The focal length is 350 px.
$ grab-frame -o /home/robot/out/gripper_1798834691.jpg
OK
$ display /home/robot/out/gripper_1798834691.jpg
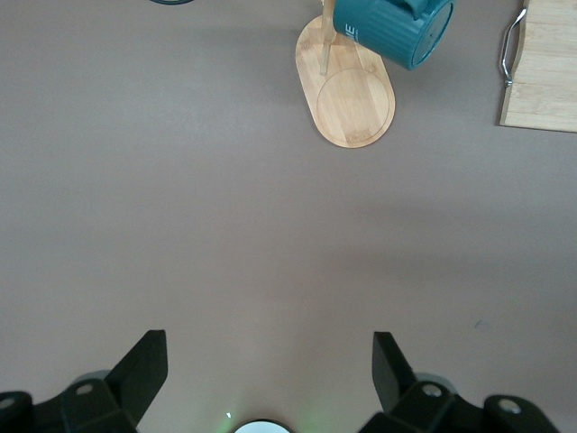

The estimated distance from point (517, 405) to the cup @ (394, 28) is 33.7 cm.
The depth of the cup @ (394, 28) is 33.3 cm.
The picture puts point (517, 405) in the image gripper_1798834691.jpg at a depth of 9.5 cm.
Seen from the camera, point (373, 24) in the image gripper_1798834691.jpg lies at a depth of 34.4 cm.
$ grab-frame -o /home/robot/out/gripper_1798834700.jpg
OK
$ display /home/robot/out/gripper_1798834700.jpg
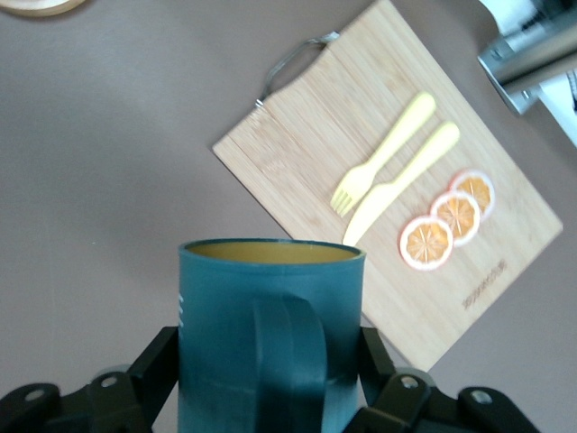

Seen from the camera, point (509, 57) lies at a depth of 37.3 cm.
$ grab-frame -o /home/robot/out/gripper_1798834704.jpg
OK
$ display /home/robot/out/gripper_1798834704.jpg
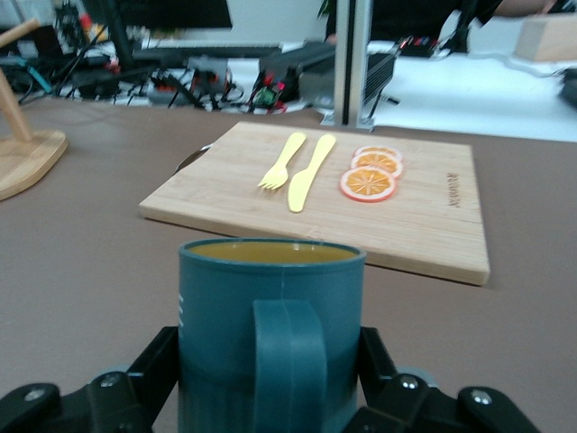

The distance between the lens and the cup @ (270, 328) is 10.3 cm.
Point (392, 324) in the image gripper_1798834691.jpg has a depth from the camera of 65.7 cm.
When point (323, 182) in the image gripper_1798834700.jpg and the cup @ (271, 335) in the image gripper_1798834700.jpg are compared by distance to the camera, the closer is the cup @ (271, 335) in the image gripper_1798834700.jpg.
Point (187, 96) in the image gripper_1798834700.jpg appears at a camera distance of 34.3 cm.
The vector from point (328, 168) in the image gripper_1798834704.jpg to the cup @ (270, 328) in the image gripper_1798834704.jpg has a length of 32.1 cm.
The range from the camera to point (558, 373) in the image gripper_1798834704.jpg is 21.5 cm.
